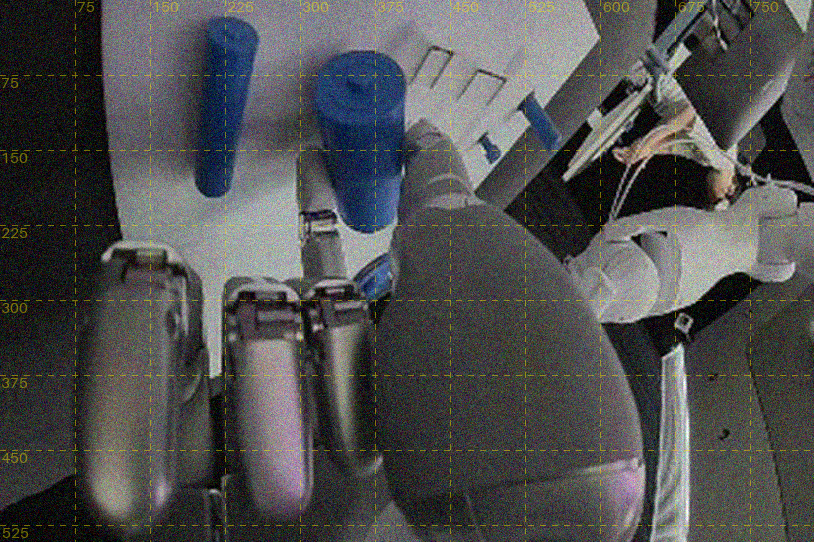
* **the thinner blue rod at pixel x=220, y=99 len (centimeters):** 5
